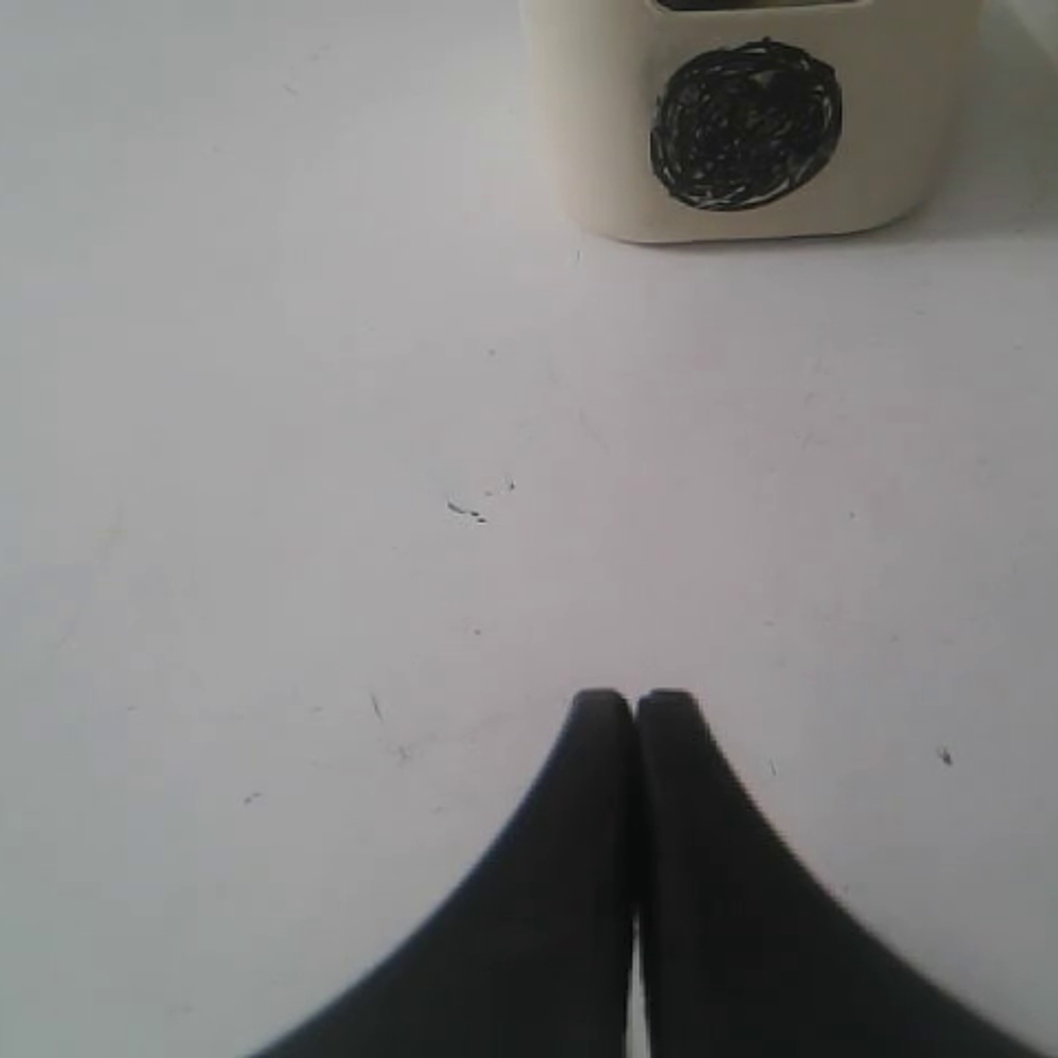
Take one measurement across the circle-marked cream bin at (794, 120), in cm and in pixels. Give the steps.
True size ≈ 15.1 cm
Edges: (545, 121), (951, 121)
Size in the image = 951 − 545 = 406 px
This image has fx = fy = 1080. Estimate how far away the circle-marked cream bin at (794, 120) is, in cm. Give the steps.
Distance from the camera = focal length × true size ÷ size in the image = 1080 × 15.1 ÷ 406 = 40.2 cm
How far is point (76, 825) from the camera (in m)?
0.252
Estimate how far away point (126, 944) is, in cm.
23.1
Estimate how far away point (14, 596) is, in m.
0.306
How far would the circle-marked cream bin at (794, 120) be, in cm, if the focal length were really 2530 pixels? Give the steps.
Distance from the camera = focal length × true size ÷ size in the image = 2530 × 15.1 ÷ 406 = 94.1 cm
